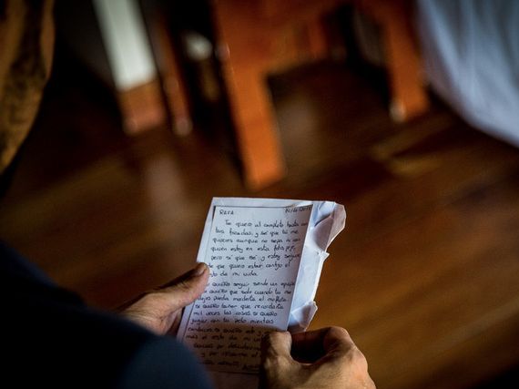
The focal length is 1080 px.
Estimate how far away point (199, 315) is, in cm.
90.5
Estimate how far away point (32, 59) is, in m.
0.944
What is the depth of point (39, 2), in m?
0.966
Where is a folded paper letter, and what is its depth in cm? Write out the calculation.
Pixel: (256, 280)
Opposite edges: (210, 373), (296, 201)
Apparent size = sqrt((296 - 210)^2 + (373 - 201)^2) = 192 px
True size ≈ 16.0 cm
Depth = focal length * true size / apparent size = 1080 * 16.0 / 192 = 90.0 cm
